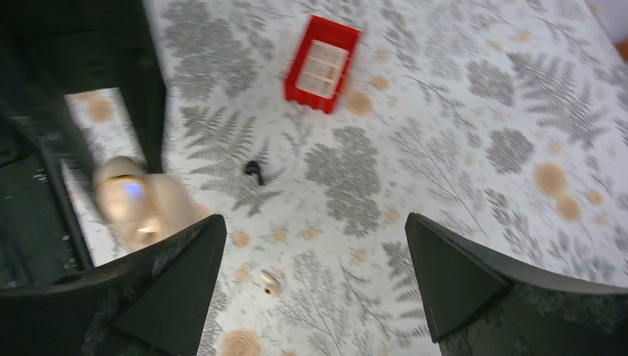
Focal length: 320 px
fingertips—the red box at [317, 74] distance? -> I'd put it at 11.4 inches.
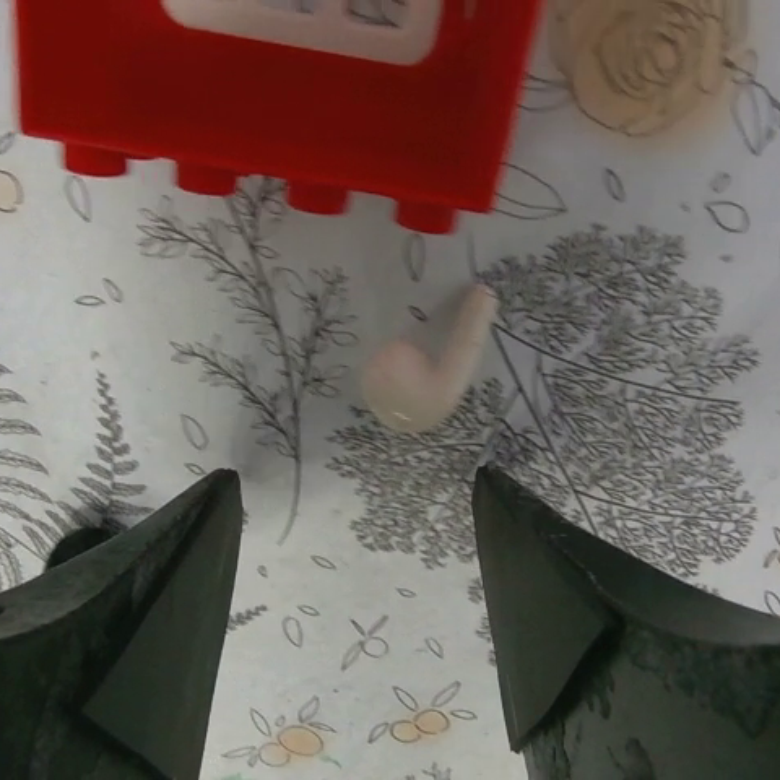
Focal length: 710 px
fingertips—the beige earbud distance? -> I'd put it at 0.9 inches.
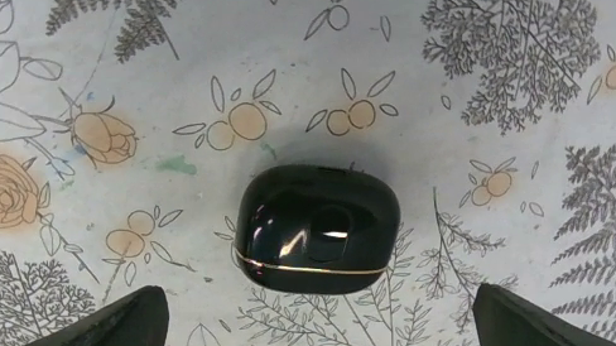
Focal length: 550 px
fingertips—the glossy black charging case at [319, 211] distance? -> I'd put it at 1.2 inches.
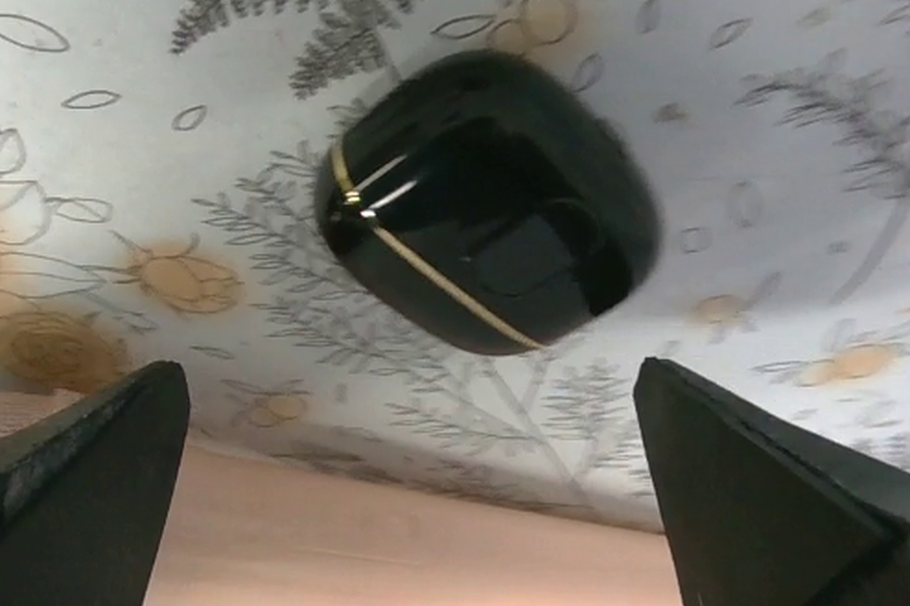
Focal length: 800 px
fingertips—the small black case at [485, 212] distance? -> I'd put it at 1.8 inches.
